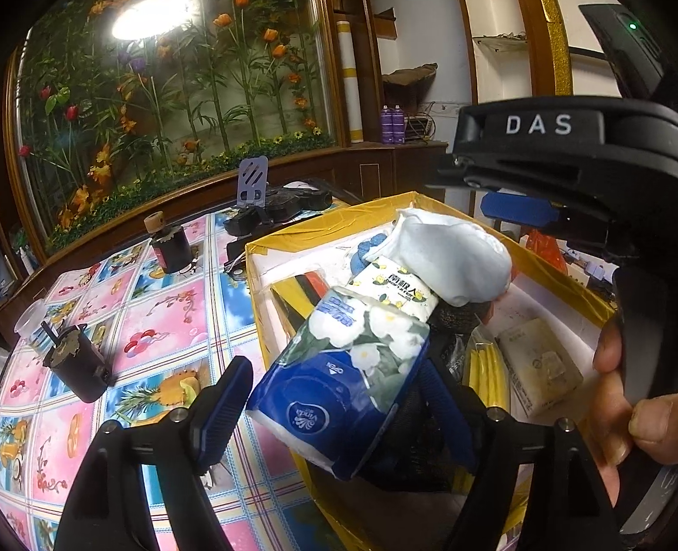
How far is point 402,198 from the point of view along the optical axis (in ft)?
1.116

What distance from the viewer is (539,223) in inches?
4.70

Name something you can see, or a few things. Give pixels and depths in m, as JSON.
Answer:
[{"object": "blue Vinda tissue pack", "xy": [330, 386], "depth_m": 0.099}, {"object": "beige packet", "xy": [539, 364], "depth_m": 0.131}, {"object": "flowered tablecloth", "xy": [165, 308], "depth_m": 0.281}, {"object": "yellow-rimmed box", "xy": [330, 221], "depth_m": 0.321}]

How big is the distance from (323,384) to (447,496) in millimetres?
100

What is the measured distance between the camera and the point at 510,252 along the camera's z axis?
0.220 m

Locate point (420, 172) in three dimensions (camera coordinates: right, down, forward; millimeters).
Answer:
(467, -594, 1412)

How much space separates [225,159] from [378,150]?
782 mm

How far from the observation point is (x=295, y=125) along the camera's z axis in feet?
4.093

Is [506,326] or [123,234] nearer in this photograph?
[506,326]

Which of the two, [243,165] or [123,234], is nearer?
[243,165]

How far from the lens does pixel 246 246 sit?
0.950ft

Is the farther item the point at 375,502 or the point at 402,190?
the point at 402,190

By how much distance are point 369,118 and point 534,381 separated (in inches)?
62.80

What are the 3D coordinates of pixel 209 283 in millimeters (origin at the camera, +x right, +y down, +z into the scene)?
(-166, 9, 315)

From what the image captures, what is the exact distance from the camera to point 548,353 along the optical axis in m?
0.136

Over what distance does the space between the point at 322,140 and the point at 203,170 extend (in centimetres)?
63.1

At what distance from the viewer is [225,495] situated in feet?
0.367

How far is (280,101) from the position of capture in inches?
45.42
